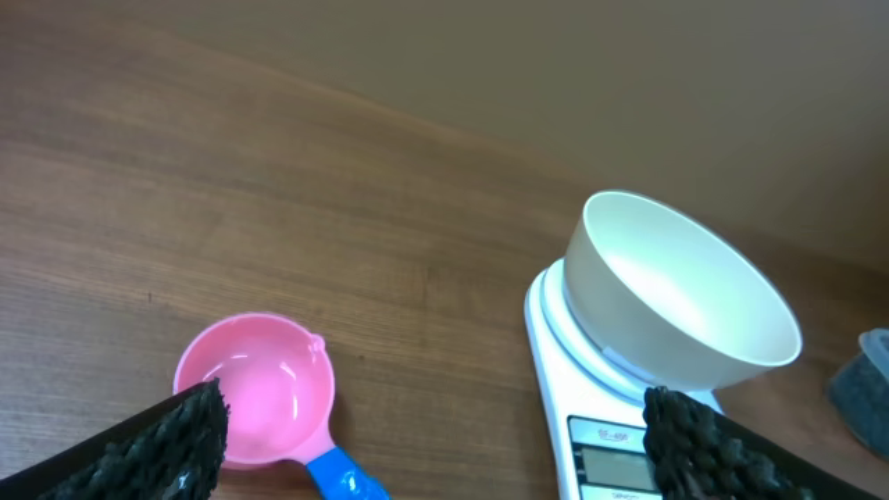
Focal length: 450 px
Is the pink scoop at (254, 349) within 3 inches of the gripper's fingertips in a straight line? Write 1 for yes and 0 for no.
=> 0
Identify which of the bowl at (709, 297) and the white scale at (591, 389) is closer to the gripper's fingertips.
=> the white scale
